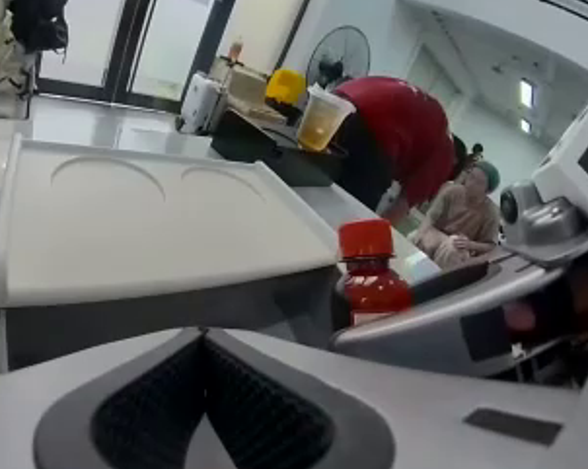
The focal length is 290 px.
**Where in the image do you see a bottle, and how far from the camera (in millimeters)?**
(368, 273), 171 millimeters

